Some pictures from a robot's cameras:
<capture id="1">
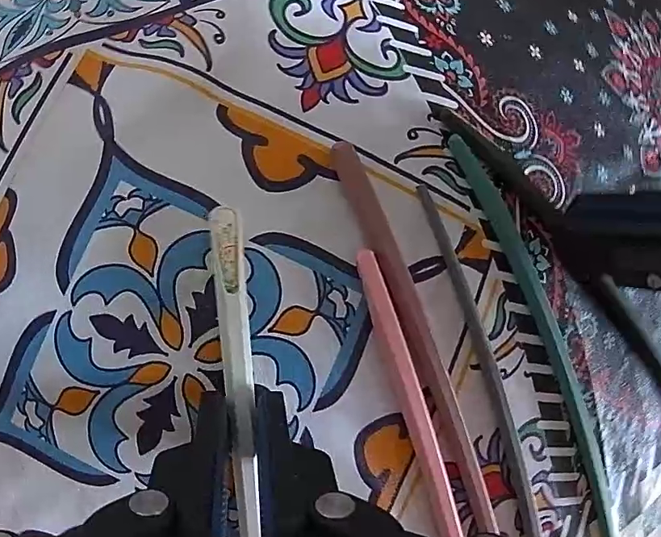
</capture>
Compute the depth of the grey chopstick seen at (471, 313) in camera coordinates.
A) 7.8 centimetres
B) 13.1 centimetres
B
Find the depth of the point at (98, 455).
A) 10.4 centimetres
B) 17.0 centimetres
A
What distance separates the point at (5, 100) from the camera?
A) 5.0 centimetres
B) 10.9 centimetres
B
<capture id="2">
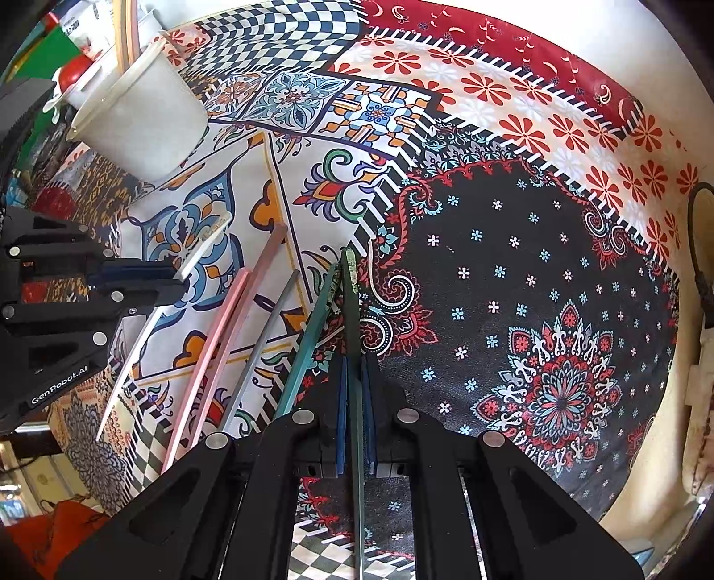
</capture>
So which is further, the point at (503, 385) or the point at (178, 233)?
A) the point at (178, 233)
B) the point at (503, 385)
A
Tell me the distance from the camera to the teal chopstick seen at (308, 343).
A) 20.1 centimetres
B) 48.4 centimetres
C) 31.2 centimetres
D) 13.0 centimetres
D
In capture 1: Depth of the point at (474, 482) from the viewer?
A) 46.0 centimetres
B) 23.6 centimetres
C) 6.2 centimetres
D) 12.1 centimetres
D
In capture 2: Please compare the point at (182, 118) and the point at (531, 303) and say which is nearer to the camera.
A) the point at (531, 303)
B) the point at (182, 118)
A
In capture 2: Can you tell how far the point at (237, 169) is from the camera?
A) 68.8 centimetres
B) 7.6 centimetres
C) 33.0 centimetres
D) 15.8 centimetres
D
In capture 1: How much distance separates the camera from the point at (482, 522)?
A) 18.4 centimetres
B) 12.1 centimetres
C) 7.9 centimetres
B
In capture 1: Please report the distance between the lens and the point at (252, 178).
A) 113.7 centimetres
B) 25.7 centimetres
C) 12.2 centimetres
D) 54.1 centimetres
C
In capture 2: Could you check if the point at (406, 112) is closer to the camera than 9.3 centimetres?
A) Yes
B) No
B
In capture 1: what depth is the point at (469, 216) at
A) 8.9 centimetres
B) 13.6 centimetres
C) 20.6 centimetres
B
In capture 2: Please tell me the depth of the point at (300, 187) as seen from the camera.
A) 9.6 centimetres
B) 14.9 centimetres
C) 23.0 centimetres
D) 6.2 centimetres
B
